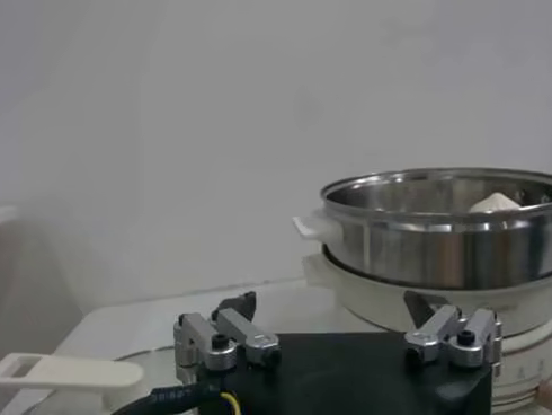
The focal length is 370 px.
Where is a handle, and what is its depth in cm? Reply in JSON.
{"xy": [317, 228], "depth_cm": 40.8}
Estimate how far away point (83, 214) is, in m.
0.658
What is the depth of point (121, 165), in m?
0.649
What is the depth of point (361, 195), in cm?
54.0
